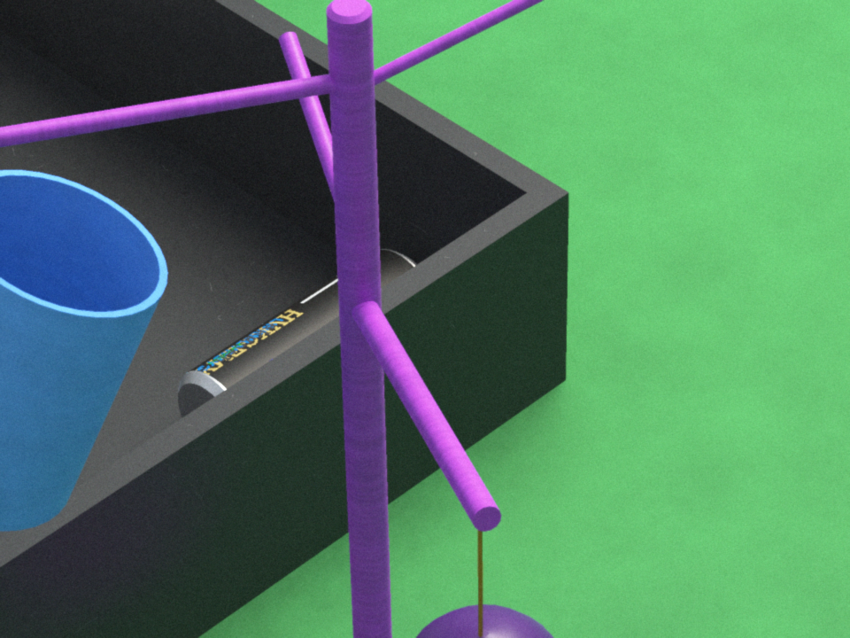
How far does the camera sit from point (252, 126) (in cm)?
174.4

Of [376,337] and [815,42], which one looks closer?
[376,337]

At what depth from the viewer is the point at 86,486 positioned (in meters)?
1.45

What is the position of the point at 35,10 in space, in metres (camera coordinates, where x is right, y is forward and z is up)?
(-0.213, 1.851, 0.169)

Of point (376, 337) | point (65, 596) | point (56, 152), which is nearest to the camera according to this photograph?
point (376, 337)

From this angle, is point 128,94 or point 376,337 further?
point 128,94

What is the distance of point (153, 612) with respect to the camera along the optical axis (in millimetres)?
1509

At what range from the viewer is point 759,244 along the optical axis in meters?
1.75

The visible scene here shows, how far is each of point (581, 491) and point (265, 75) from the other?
0.28 m

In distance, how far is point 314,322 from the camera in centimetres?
162.2

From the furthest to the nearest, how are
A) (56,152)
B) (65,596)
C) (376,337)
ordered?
1. (56,152)
2. (65,596)
3. (376,337)

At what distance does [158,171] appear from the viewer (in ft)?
5.89

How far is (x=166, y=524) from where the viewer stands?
1484 mm

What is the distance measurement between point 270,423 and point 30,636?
145mm

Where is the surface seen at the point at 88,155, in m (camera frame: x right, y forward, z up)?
(-0.180, 1.806, 0.087)

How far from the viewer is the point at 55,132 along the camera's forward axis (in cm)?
119.7

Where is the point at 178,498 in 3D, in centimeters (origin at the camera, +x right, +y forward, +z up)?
(-10.8, 148.1, -7.9)

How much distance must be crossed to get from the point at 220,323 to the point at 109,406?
0.45m

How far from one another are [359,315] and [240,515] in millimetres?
261

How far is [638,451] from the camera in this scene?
5.355 feet

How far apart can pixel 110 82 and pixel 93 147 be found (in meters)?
0.04

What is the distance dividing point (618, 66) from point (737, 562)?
1.263ft

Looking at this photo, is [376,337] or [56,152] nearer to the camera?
[376,337]
